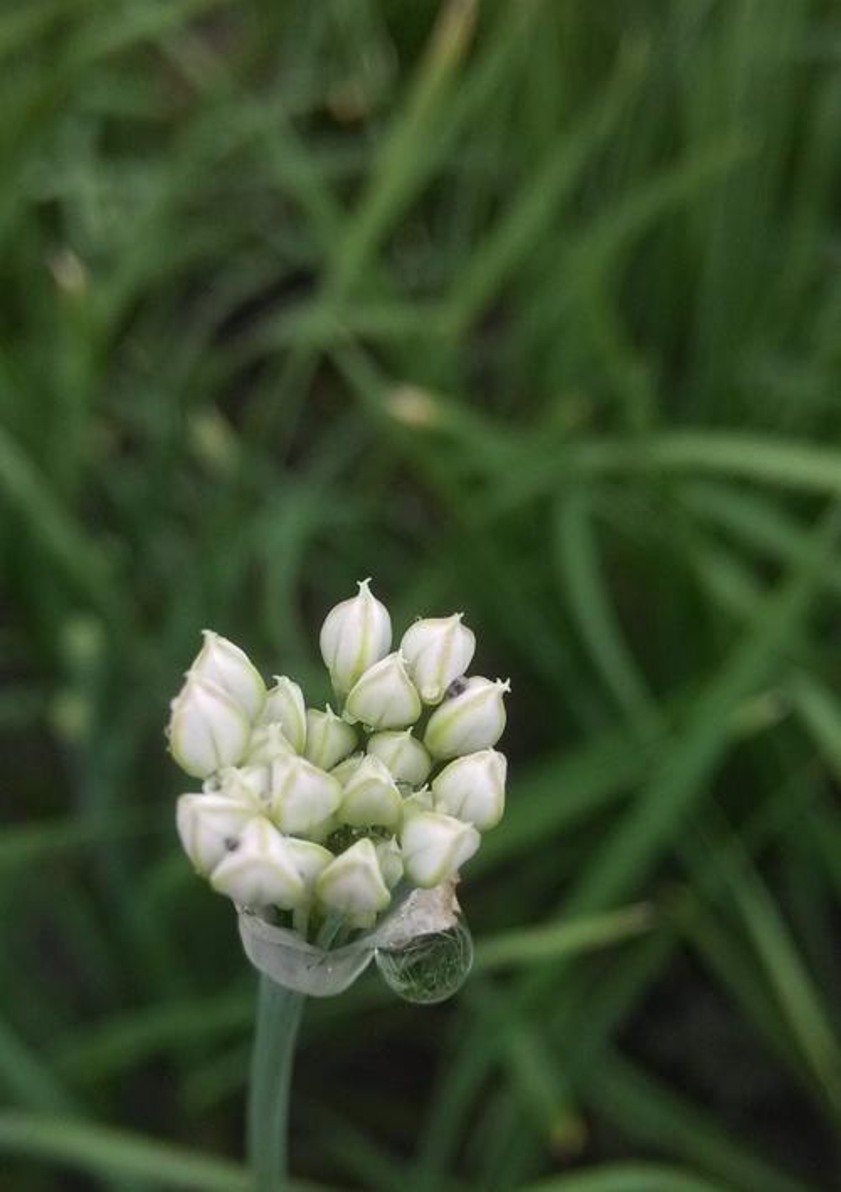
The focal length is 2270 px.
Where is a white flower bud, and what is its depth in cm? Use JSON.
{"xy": [355, 638], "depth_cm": 11.4}
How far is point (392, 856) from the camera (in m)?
0.108
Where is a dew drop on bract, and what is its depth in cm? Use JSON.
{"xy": [429, 965], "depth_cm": 12.2}
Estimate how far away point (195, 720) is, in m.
0.108
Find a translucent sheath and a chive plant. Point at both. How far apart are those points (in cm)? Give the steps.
Translucent sheath: at (394, 944), depth ≈ 11.7 cm
Chive plant: at (338, 822), depth ≈ 10.9 cm
Gap in the image plane ≈ 0.7 cm
Depth gap = 11.7 - 10.9 = 0.8 cm
Total distance = sqrt(gap in the image plane^2 + depth gap^2) = sqrt(0.7^2 + 0.8^2) = 1.1 cm
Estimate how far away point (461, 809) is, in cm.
10.9
